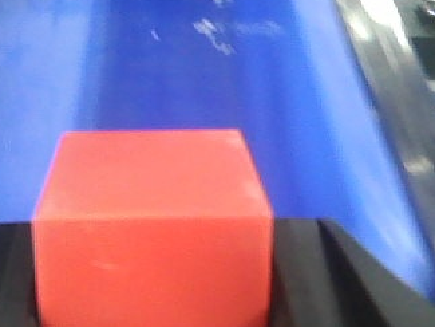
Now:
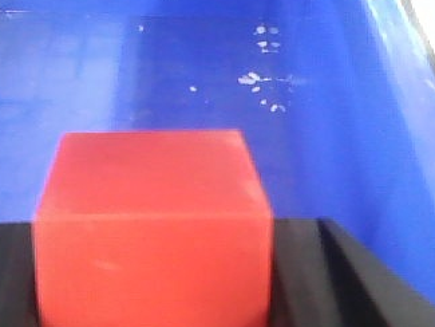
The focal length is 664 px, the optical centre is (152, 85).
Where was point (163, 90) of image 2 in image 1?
[129, 37]
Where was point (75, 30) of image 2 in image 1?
out of view
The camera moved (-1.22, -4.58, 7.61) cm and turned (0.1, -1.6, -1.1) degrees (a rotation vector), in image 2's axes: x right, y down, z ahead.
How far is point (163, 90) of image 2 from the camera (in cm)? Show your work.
Same point in image 1: (129, 37)
Lens distortion: small
Without the rotation = (129, 37) rotated by (-0.1, 1.6, 1.1) degrees = (148, 38)
Parallax in y = 38 - 90 = -52 px
Pixels from centre = 38 - 85 = -47 px
Depth = (focal length * move down - pixels from centre * move ahead) / parallax = (664 * (-4.58) - (-47) * 7.61) / (-52) = (-3041.12 - (-357.67)) / (-52) = -2683.45 / (-52) = 51.6 cm
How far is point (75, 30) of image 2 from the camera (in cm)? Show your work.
Same point in image 1: out of view, so can't triangulate
Depth ~ 57.2 cm
